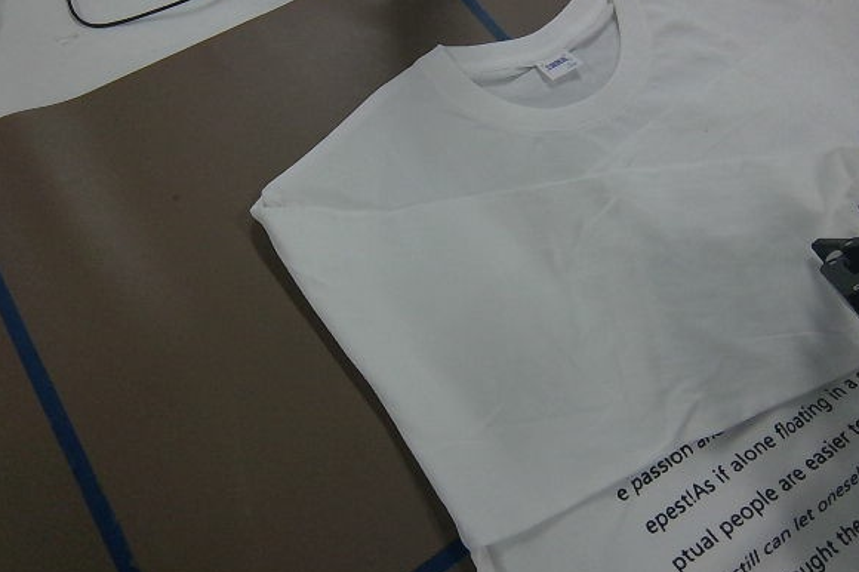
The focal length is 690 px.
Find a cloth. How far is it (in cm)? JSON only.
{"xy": [563, 270], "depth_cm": 45.3}
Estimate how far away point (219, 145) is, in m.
0.48
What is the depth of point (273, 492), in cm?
38.2
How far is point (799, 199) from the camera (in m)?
0.48
